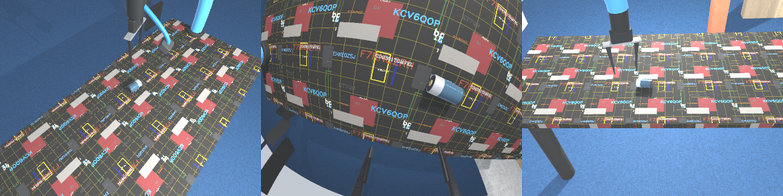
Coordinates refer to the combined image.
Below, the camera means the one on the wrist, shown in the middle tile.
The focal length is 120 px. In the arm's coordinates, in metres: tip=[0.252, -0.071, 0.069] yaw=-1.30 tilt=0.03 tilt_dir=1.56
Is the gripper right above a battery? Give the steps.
Battery: pixel (445, 90)
Spot straight below the gripper: (406, 101)
Offset right in the picture ≈ 0.062 m
Offset up in the picture ≈ 0.038 m
Picture right, in the arm's axes = (cos(yaw), sin(yaw)) = (cos(-1.30), sin(-1.30)) = (0.267, -0.964)
Picture up, in the arm's axes = (-sin(yaw), cos(yaw)) = (0.964, 0.267)
Move = offset right × picture right + offset up × picture up = 0.062 × (0.267, -0.964) + 0.038 × (0.964, 0.267) = (0.053, -0.050) m
Target = tip + move = (0.252, -0.071) + (0.053, -0.050) = (0.305, -0.121) m
Distance to move = √(0.053² + (-0.050)²) = 0.073 m
Lined up (within 0.02 m)? 0.073 ≥ 0.02, so no
